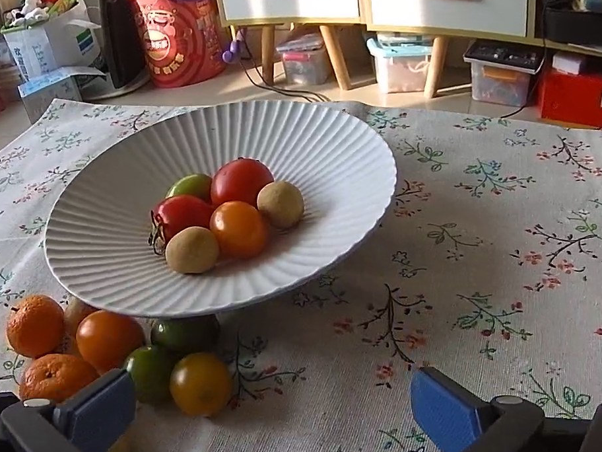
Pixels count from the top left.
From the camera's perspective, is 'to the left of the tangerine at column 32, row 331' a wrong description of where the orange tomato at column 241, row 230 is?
yes

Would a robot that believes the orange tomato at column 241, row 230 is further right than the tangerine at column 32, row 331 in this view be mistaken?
no

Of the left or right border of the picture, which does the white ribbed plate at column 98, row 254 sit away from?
right

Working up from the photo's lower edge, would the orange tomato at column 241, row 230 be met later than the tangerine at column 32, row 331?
yes

